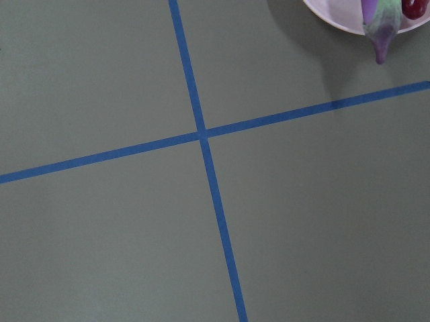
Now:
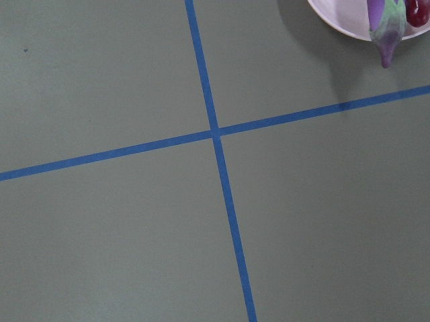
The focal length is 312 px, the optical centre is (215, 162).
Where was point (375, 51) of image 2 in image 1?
[369, 46]
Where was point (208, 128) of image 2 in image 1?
[195, 130]
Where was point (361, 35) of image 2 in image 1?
[354, 29]
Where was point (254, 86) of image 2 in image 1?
[242, 85]
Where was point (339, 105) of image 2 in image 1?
[332, 103]
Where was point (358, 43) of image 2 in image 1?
[351, 38]
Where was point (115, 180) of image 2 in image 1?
[98, 186]
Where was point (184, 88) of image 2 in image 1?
[168, 87]
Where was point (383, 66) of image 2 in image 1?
[378, 62]
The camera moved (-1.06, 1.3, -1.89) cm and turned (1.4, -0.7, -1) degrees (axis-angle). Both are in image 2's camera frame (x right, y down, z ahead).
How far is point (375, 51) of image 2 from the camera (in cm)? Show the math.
In image 1: (369, 46)
Lens distortion: small
Without the rotation = (369, 46) rotated by (-1.4, 0.7, 1) degrees = (374, 57)
Disparity in y = 57 − 51 = 6 px, too small to triangulate
Depth by eye ≈ 38.1 cm
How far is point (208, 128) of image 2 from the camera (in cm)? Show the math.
In image 1: (195, 130)
Lens distortion: small
Without the rotation = (195, 130) rotated by (-1.4, 0.7, 1) degrees = (199, 137)
Disparity in x = 199 − 208 = -9 px, too small to triangulate
Depth by eye ≈ 39.1 cm
